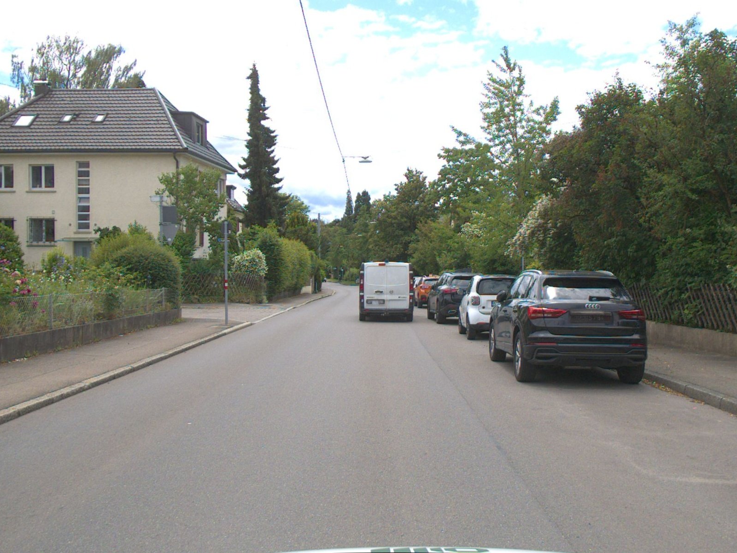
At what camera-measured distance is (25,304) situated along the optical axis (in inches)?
531

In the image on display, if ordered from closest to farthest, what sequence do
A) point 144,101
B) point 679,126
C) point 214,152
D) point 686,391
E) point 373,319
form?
point 686,391 < point 679,126 < point 373,319 < point 144,101 < point 214,152

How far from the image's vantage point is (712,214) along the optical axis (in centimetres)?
1384

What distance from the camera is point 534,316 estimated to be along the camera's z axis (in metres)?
10.3

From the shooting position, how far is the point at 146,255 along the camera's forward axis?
868 inches

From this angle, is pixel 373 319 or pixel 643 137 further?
pixel 373 319

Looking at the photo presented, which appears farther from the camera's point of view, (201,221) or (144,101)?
(144,101)

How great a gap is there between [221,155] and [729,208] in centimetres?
3715

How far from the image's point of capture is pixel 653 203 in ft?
45.9

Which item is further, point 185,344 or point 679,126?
point 185,344

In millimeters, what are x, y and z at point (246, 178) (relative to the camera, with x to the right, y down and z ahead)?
(-9252, -7100, 56515)

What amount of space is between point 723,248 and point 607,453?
29.5ft

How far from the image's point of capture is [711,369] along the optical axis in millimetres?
10795

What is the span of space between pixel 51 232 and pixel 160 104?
8.98 meters

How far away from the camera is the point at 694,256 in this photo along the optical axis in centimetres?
1392

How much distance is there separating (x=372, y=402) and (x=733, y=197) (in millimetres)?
9330

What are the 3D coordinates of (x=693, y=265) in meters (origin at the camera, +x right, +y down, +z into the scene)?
(6.10, -0.20, 13.80)

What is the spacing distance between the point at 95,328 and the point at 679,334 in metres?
12.0

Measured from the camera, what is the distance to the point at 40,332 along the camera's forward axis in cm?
1318

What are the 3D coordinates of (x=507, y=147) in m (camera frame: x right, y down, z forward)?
(6.25, -5.51, 33.27)

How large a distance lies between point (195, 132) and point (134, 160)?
4.24 m

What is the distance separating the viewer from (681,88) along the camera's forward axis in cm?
1315

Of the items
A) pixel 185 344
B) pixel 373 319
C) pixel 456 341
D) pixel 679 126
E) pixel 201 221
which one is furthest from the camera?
pixel 201 221
